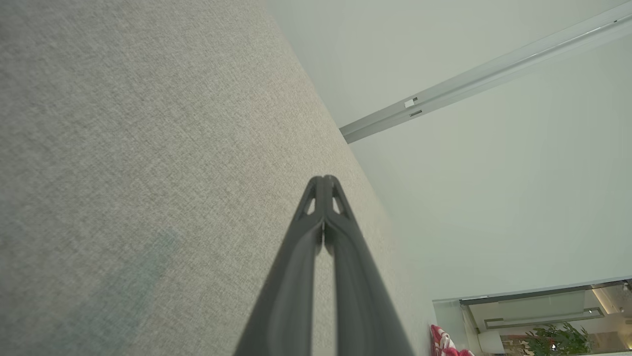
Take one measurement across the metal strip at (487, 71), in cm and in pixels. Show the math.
True size ≈ 6.5 cm
Edges: (484, 63), (494, 86)
Size in the image = √((494 - 484)² + (86 - 63)²) = 25 px
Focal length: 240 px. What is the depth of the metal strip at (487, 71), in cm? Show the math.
Depth = focal length · true size / size in the image = 240 · 6.5 / 25 = 62.4 cm
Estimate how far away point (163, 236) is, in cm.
13.1
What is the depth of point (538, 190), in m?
0.741
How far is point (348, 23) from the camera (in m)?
0.599
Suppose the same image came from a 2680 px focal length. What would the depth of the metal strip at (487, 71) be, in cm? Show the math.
Depth = focal length · true size / size in the image = 2680 · 6.5 / 25 = 696.8 cm
